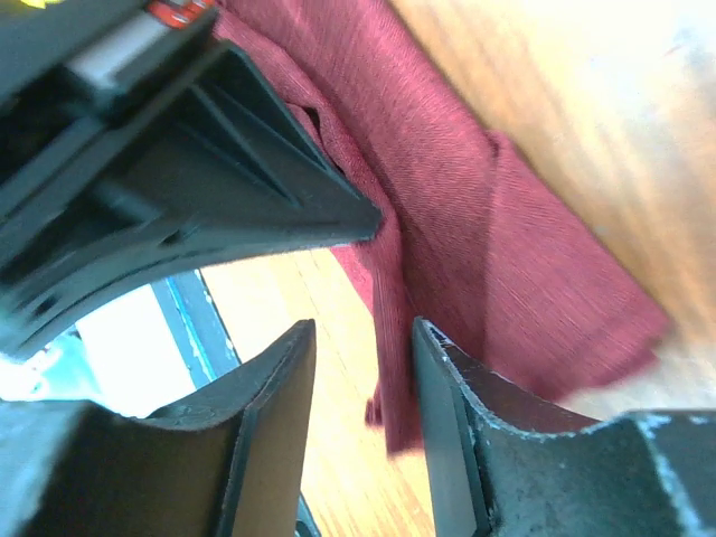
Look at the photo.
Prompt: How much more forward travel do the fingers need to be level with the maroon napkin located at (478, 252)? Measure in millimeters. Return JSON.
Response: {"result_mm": 32}

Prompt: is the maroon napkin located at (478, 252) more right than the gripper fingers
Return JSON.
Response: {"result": true}

